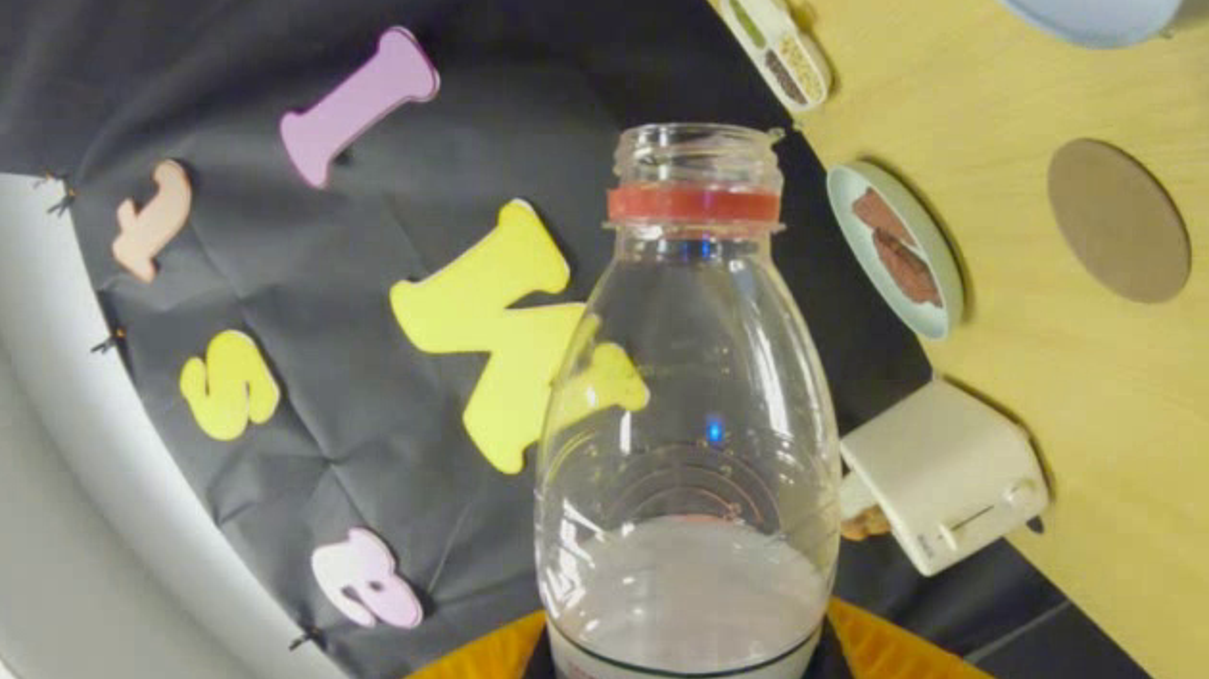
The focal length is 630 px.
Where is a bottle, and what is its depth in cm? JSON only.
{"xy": [686, 484], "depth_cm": 9.8}
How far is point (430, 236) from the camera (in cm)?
79.3
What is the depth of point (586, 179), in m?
0.746
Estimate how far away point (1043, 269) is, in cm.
33.9
